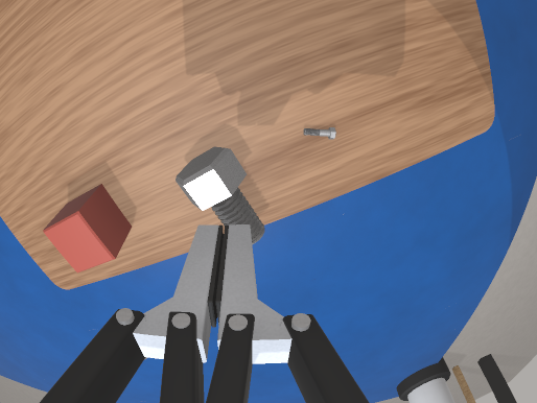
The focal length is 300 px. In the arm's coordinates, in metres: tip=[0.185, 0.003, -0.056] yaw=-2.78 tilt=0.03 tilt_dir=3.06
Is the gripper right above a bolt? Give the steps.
Bolt: pixel (217, 185)
Going straight down, the gripper lands at: (228, 190)
Offset right in the image ~ -0.005 m
Offset up in the image ~ 0.003 m
Image right, in the arm's axes = (cos(yaw), sin(yaw)) = (cos(-2.78), sin(-2.78)) = (-0.935, -0.354)
Image up, in the arm's axes = (-sin(yaw), cos(yaw)) = (0.354, -0.935)
Move = offset right * image right + offset up * image up = -0.005 * (-0.935, -0.354) + 0.003 * (0.354, -0.935) = (0.006, -0.001) m
Goal = tip + move = (0.185, 0.003) + (0.006, -0.001) = (0.191, 0.002) m
Distance to move = sqrt(0.006**2 + (-0.001)**2) = 0.006 m
Lined up (within 0.02 m)? 0.006 < 0.02, so yes
